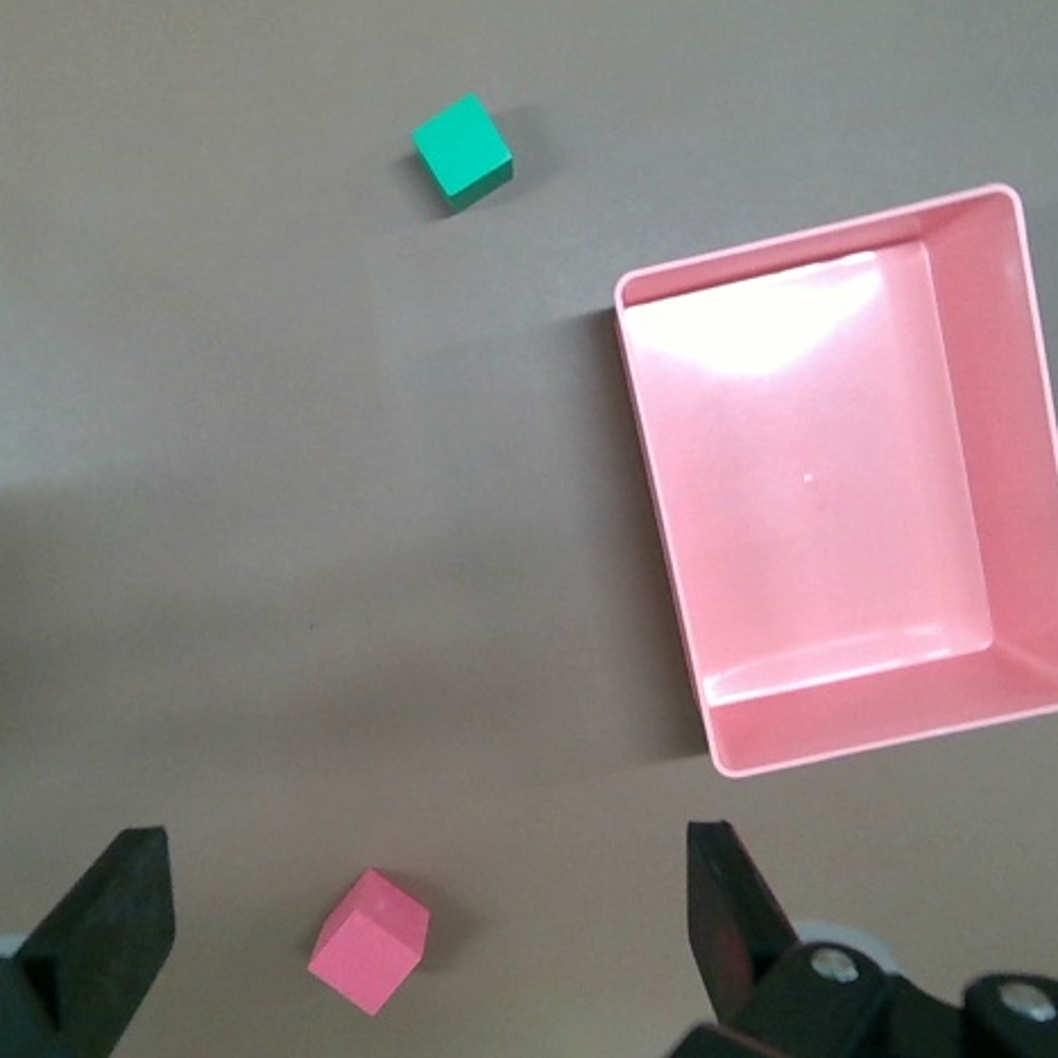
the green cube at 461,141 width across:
4.9 cm.
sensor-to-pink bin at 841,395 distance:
61.8 cm.
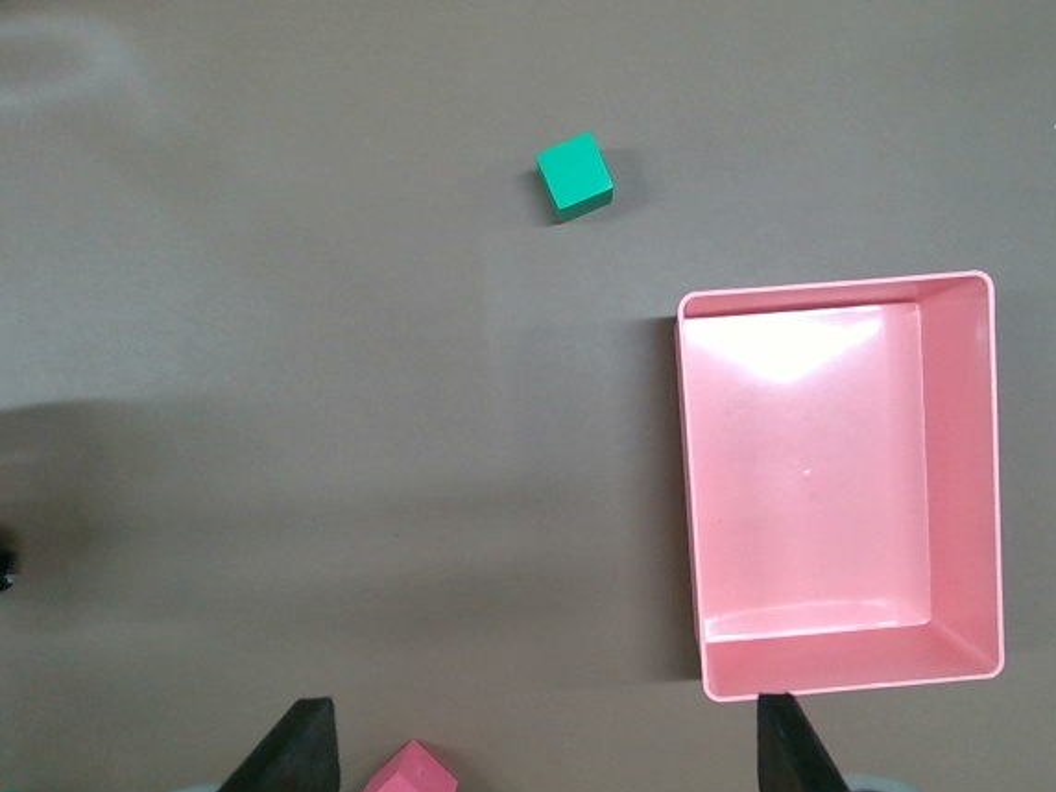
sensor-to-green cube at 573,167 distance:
57.6 cm.
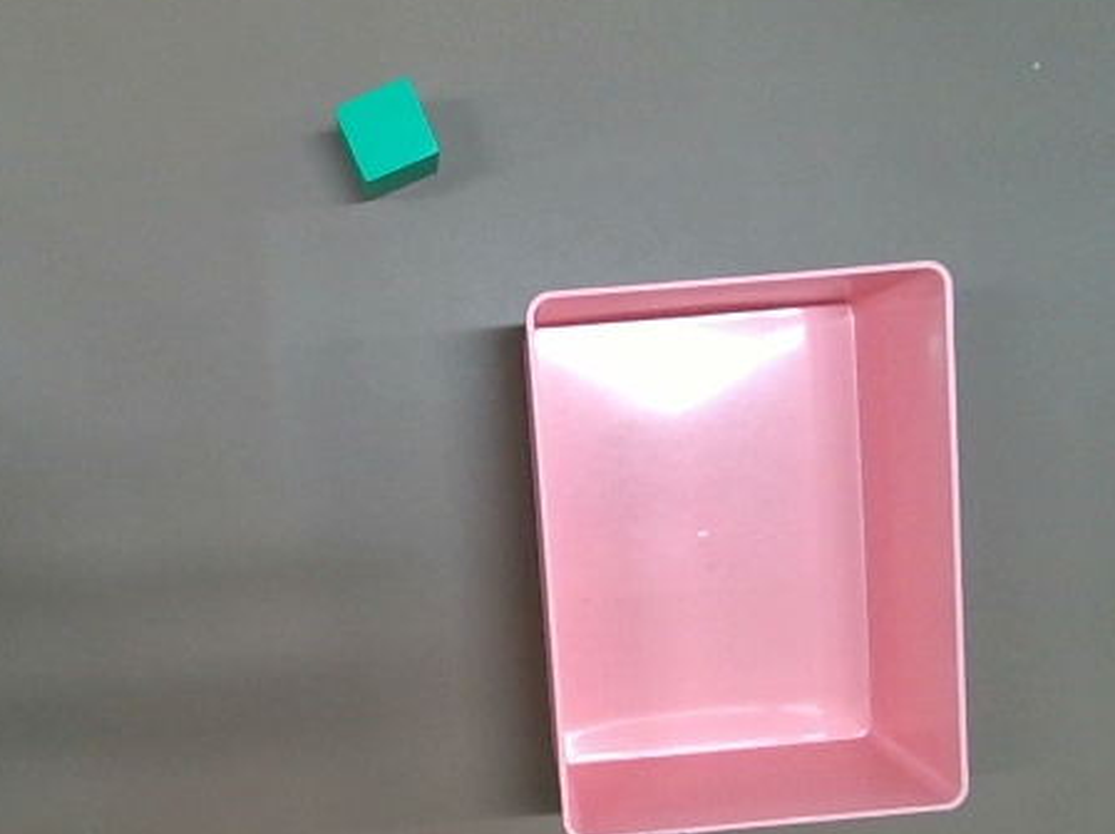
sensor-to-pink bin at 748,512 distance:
64.6 cm.
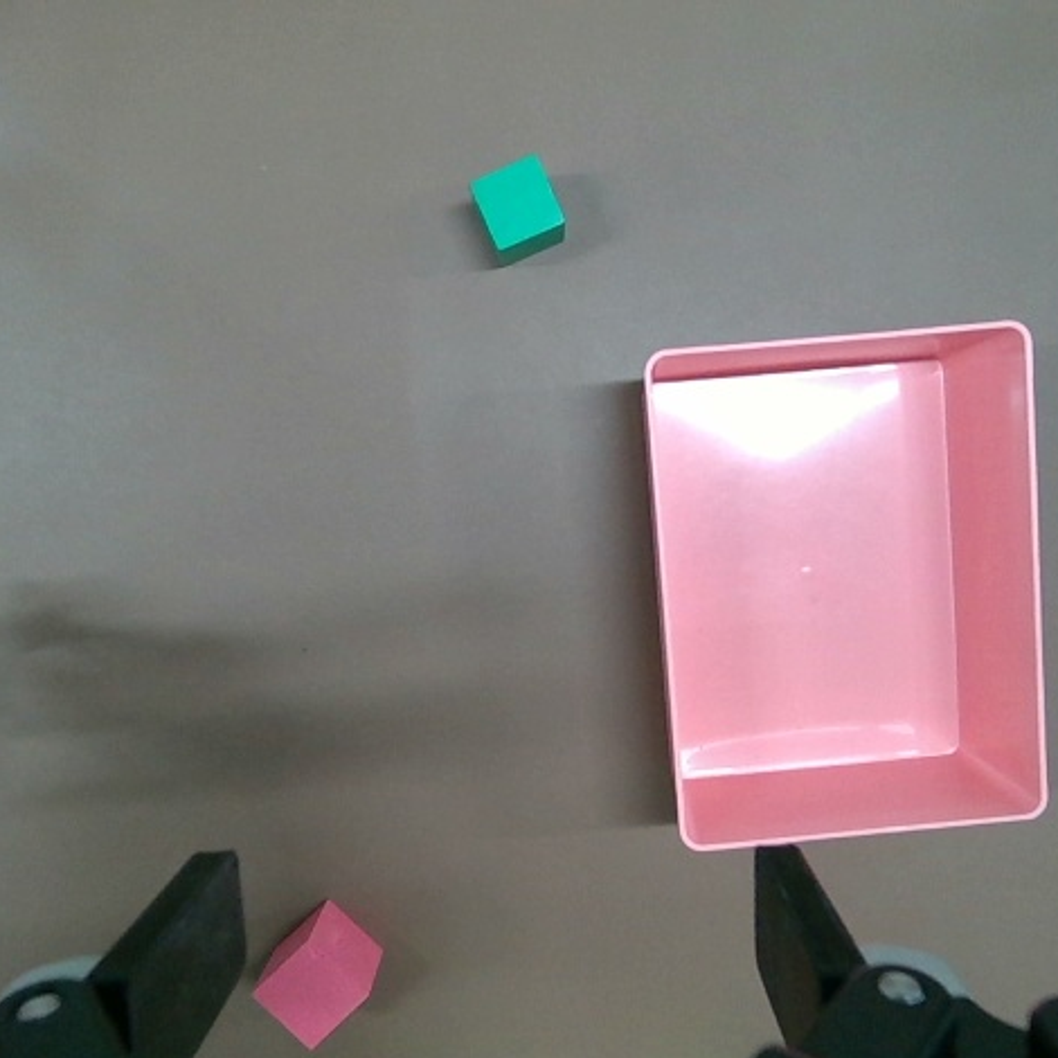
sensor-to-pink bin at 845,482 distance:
64.0 cm.
